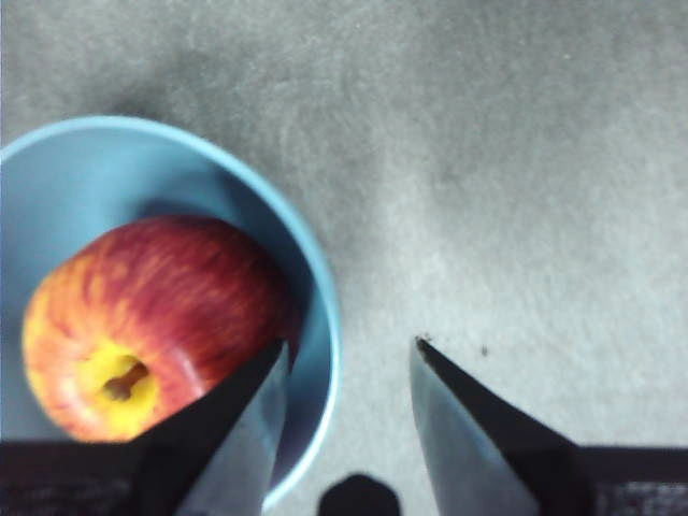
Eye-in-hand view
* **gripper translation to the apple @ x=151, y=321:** left 5 cm, up 1 cm, back 1 cm
